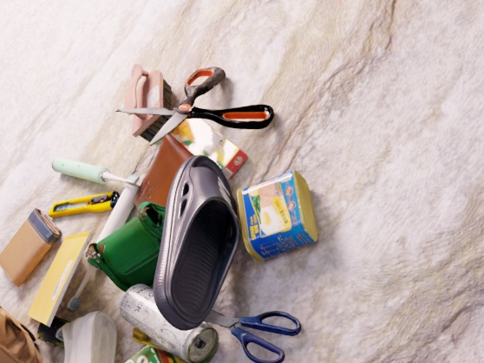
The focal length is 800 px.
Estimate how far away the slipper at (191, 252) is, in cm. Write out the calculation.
Opposite edges: (212, 160), (185, 329)
True span across the view: about 22.2 cm
Apparent span = sqrt((212 - 185)^2 + (329 - 160)^2) = 171 px
Depth = focal length * true span / apparent span = 800 * 22.2 / 171 = 103.9 cm
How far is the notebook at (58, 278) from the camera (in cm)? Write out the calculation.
Opposite edges: (79, 233), (37, 322)
True span across the view: about 14.7 cm
Apparent span = sqrt((79 - 37)^2 + (322 - 233)^2) = 98 px
Depth = focal length * true span / apparent span = 800 * 14.7 / 98 = 120.0 cm
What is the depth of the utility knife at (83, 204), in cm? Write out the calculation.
Opposite edges: (48, 212), (118, 199)
True span across the view: about 11.6 cm
Apparent span = sqrt((118 - 48)^2 + (212 - 199)^2) = 71 px
Depth = focal length * true span / apparent span = 800 * 11.6 / 71 = 130.7 cm
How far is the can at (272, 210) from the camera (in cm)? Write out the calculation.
Opposite edges: (240, 227), (312, 203)
True span across the view: about 9.9 cm
Apparent span = sqrt((312 - 240)^2 + (227 - 203)^2) = 76 px
Depth = focal length * true span / apparent span = 800 * 9.9 / 76 = 104.2 cm
